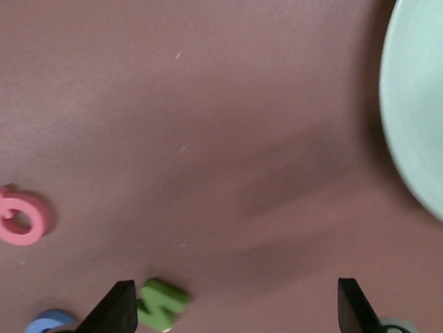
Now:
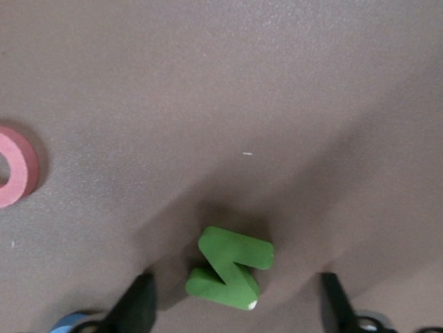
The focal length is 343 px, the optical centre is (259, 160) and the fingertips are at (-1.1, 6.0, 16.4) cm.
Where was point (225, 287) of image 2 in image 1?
[152, 318]
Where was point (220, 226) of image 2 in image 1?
[158, 280]
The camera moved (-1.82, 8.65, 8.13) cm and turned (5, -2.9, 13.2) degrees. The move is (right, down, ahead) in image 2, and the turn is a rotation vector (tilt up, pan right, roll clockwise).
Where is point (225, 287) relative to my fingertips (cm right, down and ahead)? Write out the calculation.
In image 1: (152, 318)
Lens distortion: small
Without the rotation = (152, 318) rotated by (-5, 2.9, -13.2) degrees = (210, 373)
Parallax in y = 373 - 287 = 86 px
Pixels from centre = 373 - 160 = 213 px
Depth = (focal length * move down - pixels from centre * move ahead) / parallax = (343 * 8.65 - 213 * 8.13) / 86 = (2966.95 - 1731.69) / 86 = 1235.26 / 86 = 14.4 cm
Right of the camera = (x - centre x) * depth / focal length = (225 - 259) * 14.4 / 343 = -1.4 cm
Down from the camera = (y - centre y) * depth / focal length = (287 - 160) * 14.4 / 343 = 5.3 cm
Offset = (right, down, depth) - fingertips = (-1.4, 5.3, 14.4) - (-1.1, 6.0, 16.4) = (-0.3, -0.7, -2.0) cm
Between the fingers? yes
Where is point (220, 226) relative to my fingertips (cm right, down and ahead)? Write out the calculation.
In image 1: (158, 280)
Lens distortion: small
Without the rotation = (158, 280) rotated by (-5, 2.9, -13.2) degrees = (207, 332)
Parallax in y = 332 - 226 = 106 px
Pixels from centre = 332 - 160 = 172 px
Depth = (focal length * move down - pixels from centre * move ahead) / parallax = (343 * 8.65 - 172 * 8.13) / 106 = (2966.95 - 1398.36) / 106 = 1568.59 / 106 = 14.8 cm
Right of the camera = (x - centre x) * depth / focal length = (220 - 259) * 14.8 / 343 = -1.7 cm
Down from the camera = (y - centre y) * depth / focal length = (226 - 160) * 14.8 / 343 = 2.8 cm
Offset = (right, down, depth) - fingertips = (-1.7, 2.8, 14.8) - (-1.1, 6.0, 16.4) = (-0.6, -3.2, -1.6) cm
Between the fingers? no
